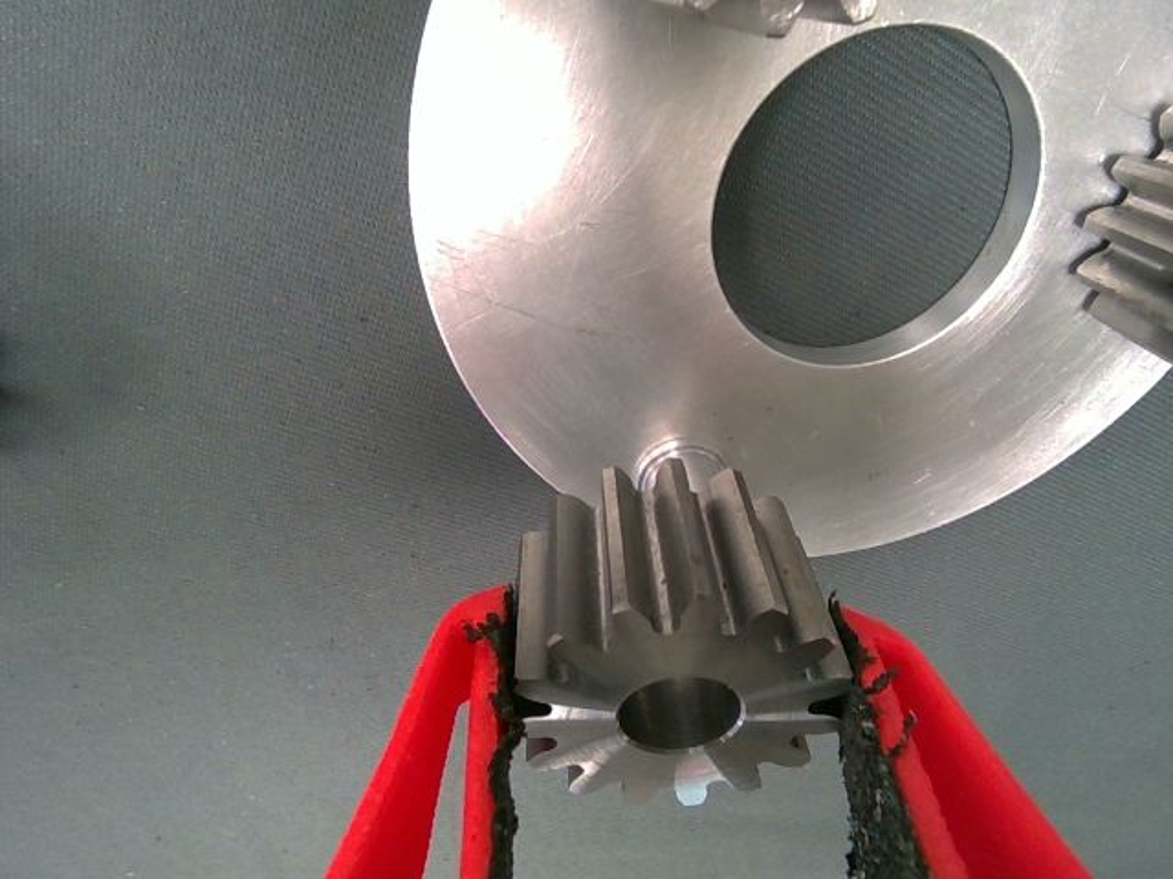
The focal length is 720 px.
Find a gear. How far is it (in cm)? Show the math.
Position in the image: (679, 641)
Edges: (516, 659), (825, 606)
Apparent size = √((825 - 516)² + (659 - 606)²) = 314 px
True size ≈ 3.6 cm
Depth = focal length · true size / apparent size = 720 · 3.6 / 314 = 8.3 cm
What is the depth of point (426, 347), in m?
0.120
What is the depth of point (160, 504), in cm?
13.3
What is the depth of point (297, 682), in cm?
16.4
